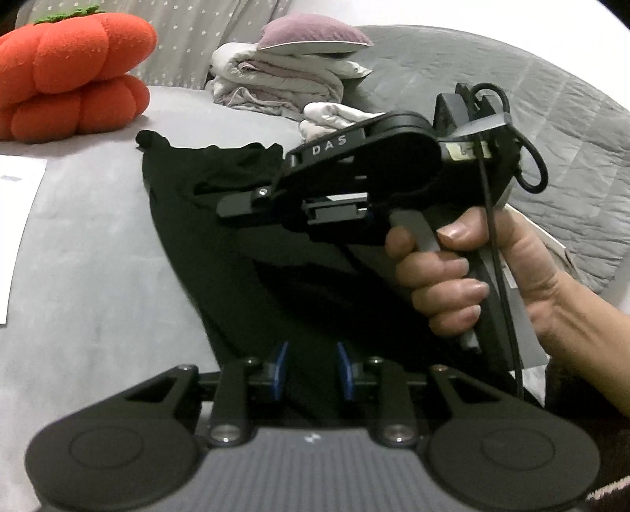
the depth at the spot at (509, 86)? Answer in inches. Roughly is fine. Looks like 25 in.
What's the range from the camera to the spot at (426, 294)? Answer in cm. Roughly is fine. Depth: 15 cm.
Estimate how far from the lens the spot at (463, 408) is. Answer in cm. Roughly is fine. That's 6 cm.
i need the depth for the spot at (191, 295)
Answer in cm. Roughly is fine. Somewhere near 17 cm.
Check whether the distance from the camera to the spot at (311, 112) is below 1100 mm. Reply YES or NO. YES.
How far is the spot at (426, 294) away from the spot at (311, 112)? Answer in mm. Looks like 522 mm.
